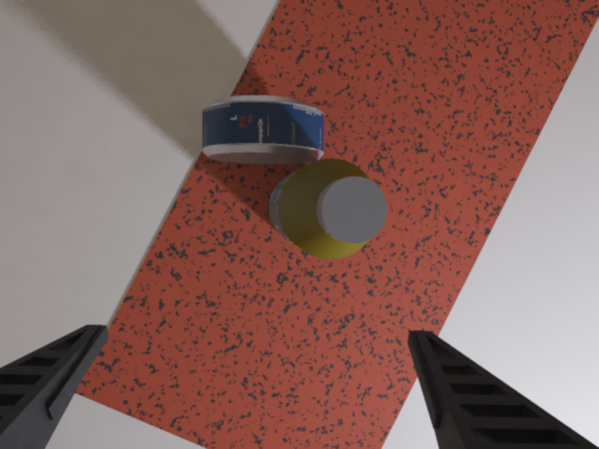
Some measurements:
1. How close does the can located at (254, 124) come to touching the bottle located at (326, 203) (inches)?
0.2
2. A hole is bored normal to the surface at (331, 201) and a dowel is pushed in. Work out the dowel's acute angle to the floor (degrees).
90
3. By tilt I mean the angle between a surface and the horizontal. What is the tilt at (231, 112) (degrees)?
31
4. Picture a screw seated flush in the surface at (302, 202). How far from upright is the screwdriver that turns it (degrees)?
65
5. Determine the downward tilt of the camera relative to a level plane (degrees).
82
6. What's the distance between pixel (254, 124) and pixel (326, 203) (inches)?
3.8
